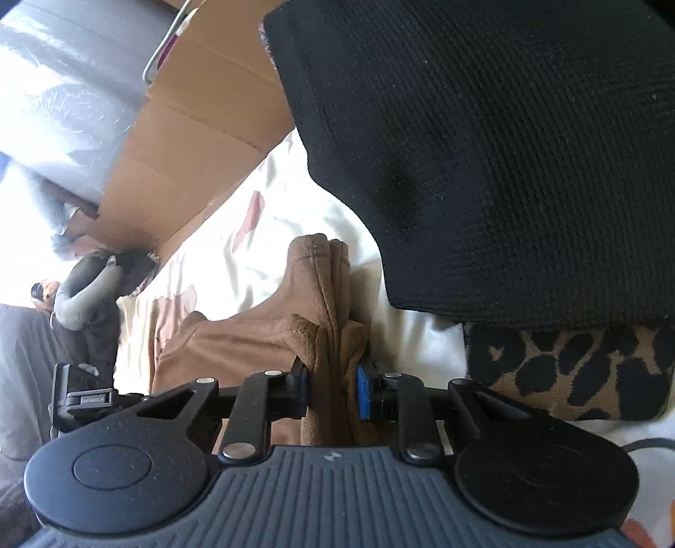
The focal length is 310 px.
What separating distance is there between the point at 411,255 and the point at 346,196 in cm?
3.8

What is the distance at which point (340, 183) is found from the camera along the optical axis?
0.129 metres

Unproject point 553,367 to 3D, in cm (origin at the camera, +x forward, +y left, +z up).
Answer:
(9.7, -8.1, -2.9)

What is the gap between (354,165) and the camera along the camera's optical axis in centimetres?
11.8

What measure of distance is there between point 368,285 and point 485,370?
0.297 ft

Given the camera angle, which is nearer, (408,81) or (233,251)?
(408,81)

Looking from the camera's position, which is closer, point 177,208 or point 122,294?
point 177,208

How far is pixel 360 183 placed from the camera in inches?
4.80

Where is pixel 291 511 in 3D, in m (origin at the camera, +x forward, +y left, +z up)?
(0.040, 0.007, -0.035)

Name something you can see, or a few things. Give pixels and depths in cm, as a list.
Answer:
- black knit [506, 148]: 7.6 cm

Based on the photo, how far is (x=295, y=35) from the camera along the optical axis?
122mm

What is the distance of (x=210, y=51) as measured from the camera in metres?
0.247

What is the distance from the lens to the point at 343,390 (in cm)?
12.7

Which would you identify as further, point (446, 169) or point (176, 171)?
point (176, 171)

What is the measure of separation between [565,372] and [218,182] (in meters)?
0.550

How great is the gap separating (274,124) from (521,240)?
0.374 meters

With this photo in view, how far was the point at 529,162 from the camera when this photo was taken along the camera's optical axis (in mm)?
74

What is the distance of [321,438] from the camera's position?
0.384 ft
